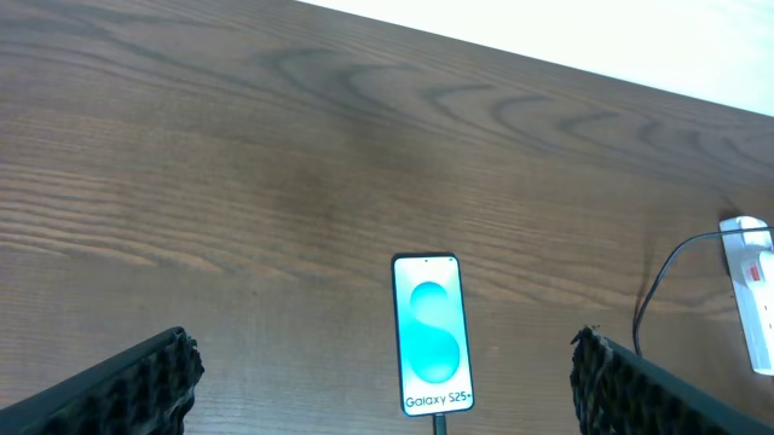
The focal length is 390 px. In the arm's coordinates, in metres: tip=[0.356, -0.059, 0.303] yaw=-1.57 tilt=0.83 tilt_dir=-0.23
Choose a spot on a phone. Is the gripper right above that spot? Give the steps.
Phone: at (431, 330)
Spot straight below the gripper: (308, 356)
Offset right in the picture ≈ 0.125 m
Offset up in the picture ≈ 0.027 m
Picture right, in the arm's axes = (cos(yaw), sin(yaw)) = (cos(-1.57), sin(-1.57)) = (0.001, -1.000)
Picture up, in the arm's axes = (-sin(yaw), cos(yaw)) = (1.000, 0.001)
Move = offset right × picture right + offset up × picture up = 0.125 × (0.001, -1.000) + 0.027 × (1.000, 0.001) = (0.027, -0.125) m
Goal = tip + move = (0.356, -0.059) + (0.027, -0.125) = (0.383, -0.184) m
Length of the move = √(0.027² + (-0.125)²) = 0.128 m
Lined up (within 0.02 m)? 0.128 ≥ 0.02, so no
